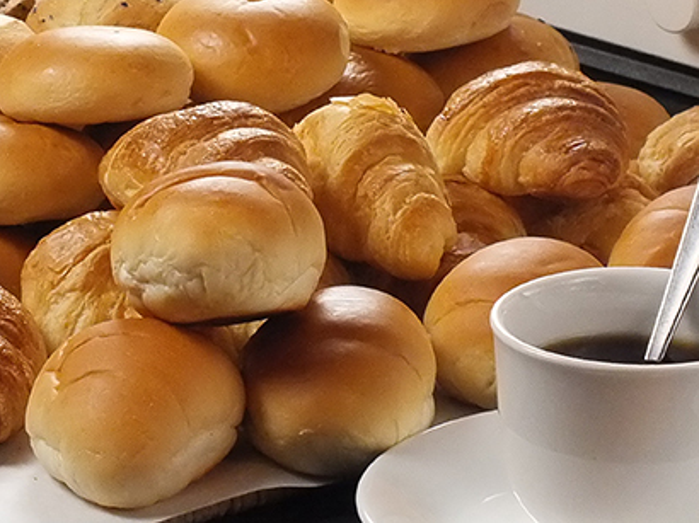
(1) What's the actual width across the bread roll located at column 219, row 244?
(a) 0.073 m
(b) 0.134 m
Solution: (a)
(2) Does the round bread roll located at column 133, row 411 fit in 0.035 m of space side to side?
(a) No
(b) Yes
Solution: (a)
